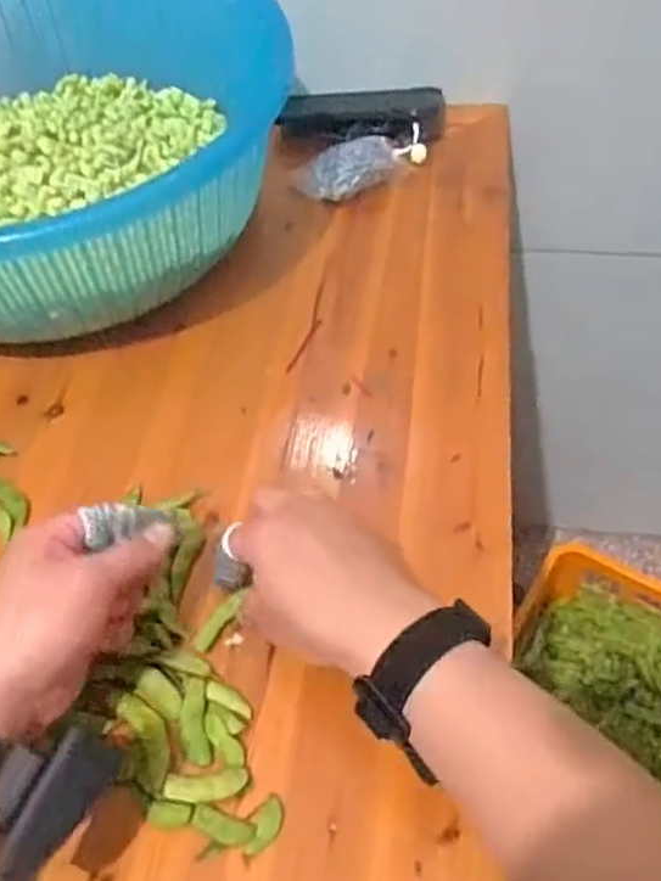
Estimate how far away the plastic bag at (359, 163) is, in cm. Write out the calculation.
Opposite edges: (293, 186), (419, 125)
True span ≈ 12.6 cm
Span in the image = √((419 - 293)² + (186 - 125)²) = 140 px
Focal length ≈ 820 px
Depth = focal length · true span / span in the image = 820 · 12.6 / 140 = 73.8 cm
